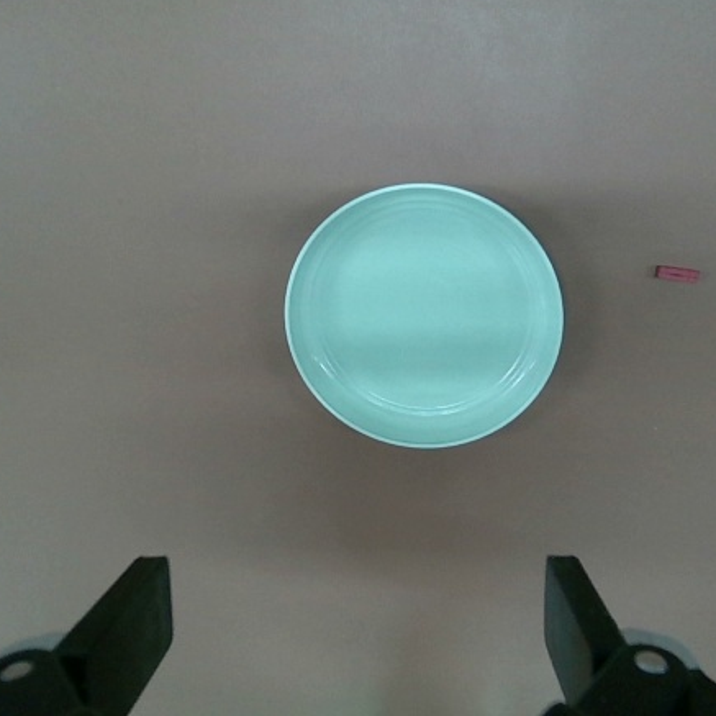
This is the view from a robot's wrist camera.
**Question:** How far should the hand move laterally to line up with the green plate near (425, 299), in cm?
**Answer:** right 2.8

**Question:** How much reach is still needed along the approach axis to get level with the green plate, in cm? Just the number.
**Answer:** 30.7

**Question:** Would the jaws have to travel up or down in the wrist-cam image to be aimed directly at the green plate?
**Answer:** up

